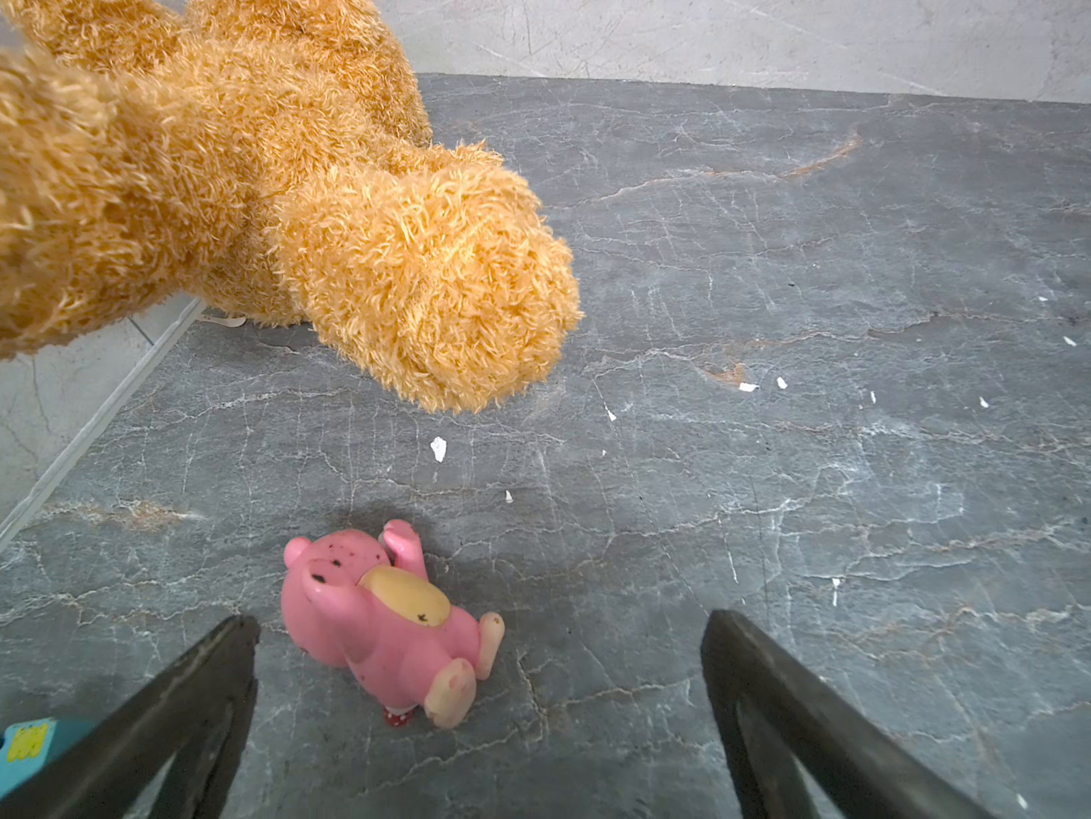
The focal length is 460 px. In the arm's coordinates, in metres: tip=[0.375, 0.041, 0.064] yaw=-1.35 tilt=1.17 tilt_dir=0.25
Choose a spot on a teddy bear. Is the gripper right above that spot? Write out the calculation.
Teddy bear: at (181, 179)
Where the gripper would land: (494, 695)
Offset right in the picture ≈ -0.081 m
Offset up in the picture ≈ 0.102 m
Picture right, in the arm's axes = (cos(yaw), sin(yaw)) = (cos(-1.35), sin(-1.35)) = (0.219, -0.976)
Picture up, in the arm's axes = (-sin(yaw), cos(yaw)) = (0.976, 0.219)
Move = offset right * picture right + offset up * picture up = -0.081 * (0.219, -0.976) + 0.102 * (0.976, 0.219) = (0.082, 0.101) m
Target = tip + move = (0.375, 0.041) + (0.082, 0.101) = (0.457, 0.142) m
Length of the move = sqrt(0.082^2 + 0.101^2) = 0.130 m
Lined up (within 0.02 m)? 0.130 >= 0.02, so no
